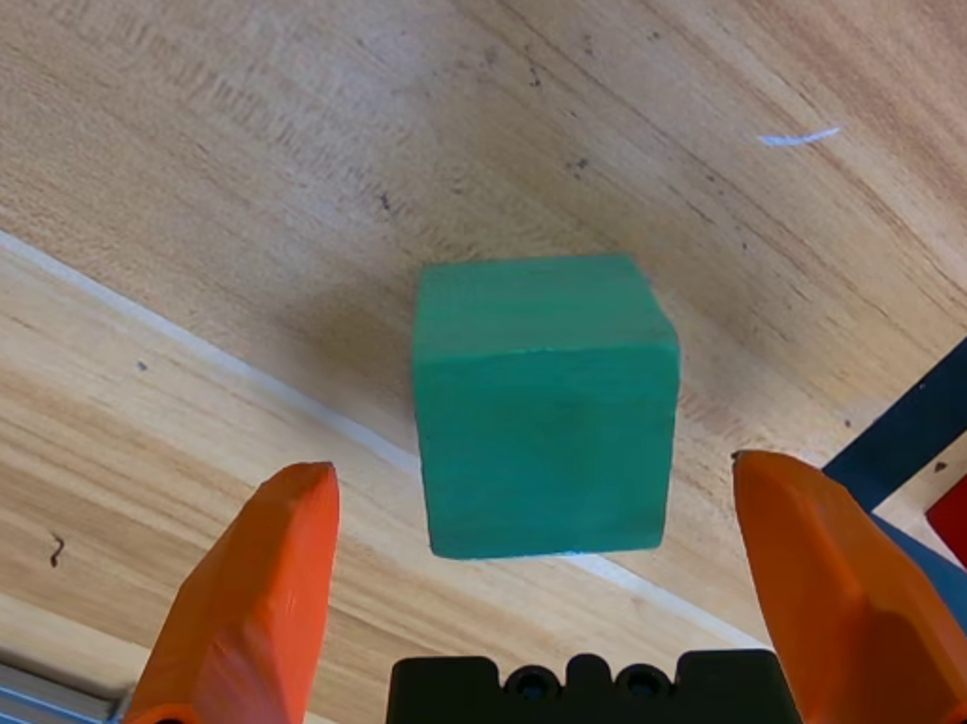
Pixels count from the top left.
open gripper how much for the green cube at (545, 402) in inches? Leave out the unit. 1.6
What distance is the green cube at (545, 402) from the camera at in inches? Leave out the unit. 4.4
